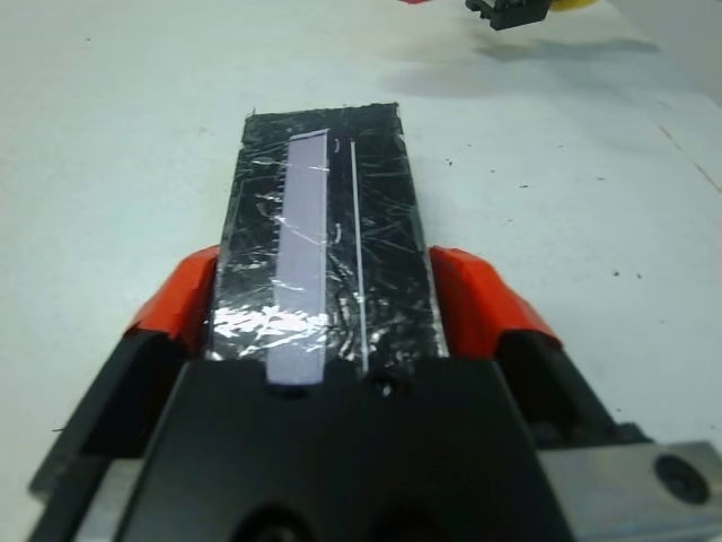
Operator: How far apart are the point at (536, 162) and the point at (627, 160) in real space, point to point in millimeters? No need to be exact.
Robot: 45 millimetres.
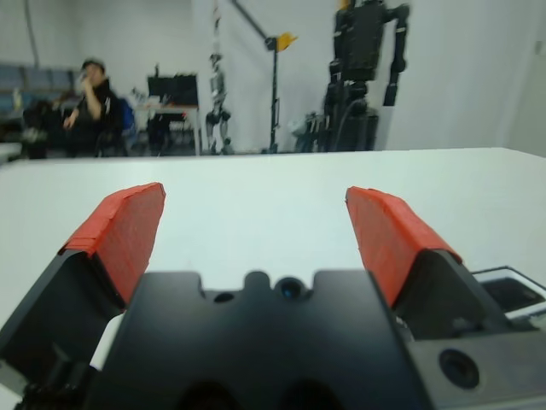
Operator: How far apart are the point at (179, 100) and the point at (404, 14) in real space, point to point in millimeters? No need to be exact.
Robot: 2197 millimetres.
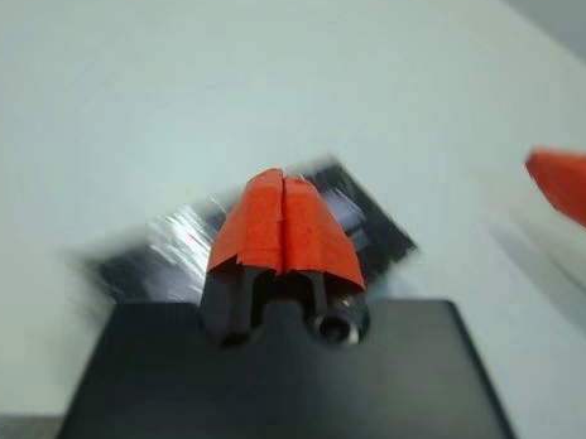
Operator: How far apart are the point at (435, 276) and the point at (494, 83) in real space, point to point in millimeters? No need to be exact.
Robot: 293 millimetres.
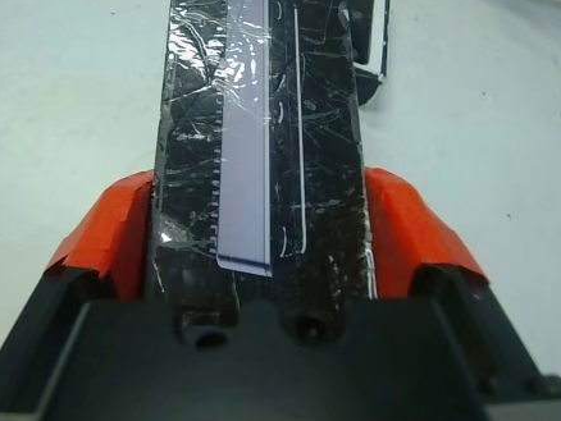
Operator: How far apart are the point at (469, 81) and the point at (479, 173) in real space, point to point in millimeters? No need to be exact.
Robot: 77 millimetres.
